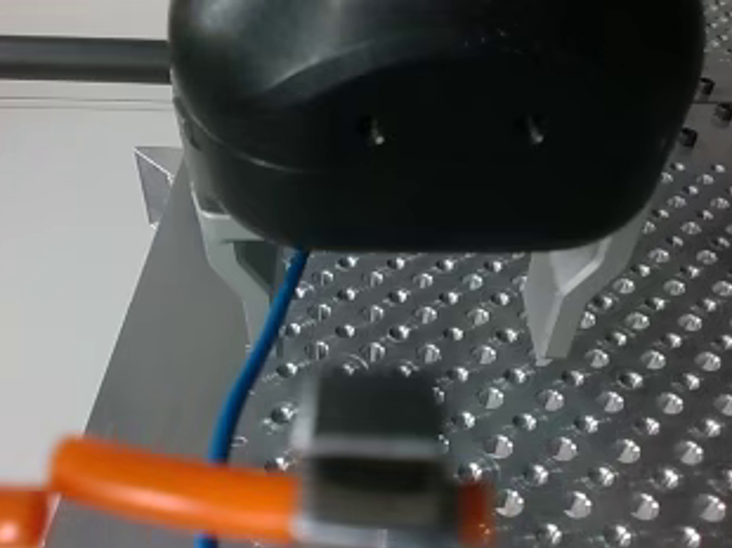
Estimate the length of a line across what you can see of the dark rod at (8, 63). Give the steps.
Real size ≈ 2.9 cm
Edges: (8, 79), (10, 36)
Size in pixels = sqrt((10 - 8)^2 + (79 - 36)^2) = 43 px
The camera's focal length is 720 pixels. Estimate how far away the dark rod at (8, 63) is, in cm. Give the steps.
Distance from the camera = focal length * real size / size in pixels = 720 * 2.9 / 43 = 48.6 cm
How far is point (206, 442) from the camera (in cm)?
22.9
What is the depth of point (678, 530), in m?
0.210
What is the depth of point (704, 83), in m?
0.410
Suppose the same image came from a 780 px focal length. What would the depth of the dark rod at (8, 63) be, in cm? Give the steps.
Distance from the camera = focal length * real size / size in pixels = 780 * 2.9 / 43 = 52.6 cm
